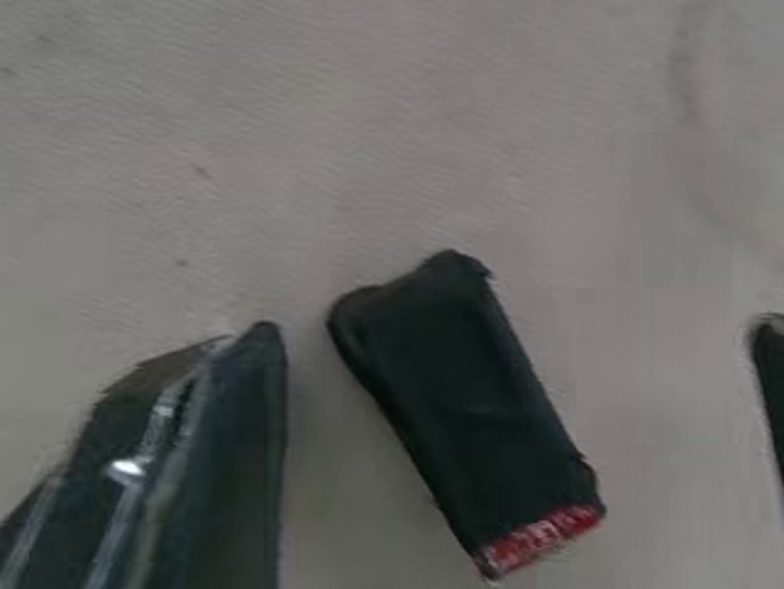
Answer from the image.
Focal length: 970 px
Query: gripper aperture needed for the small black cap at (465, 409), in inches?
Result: 0.7 in
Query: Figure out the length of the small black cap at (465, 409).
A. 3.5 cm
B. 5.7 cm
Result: A. 3.5 cm
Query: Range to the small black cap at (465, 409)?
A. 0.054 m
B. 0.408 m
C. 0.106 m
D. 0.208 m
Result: C. 0.106 m
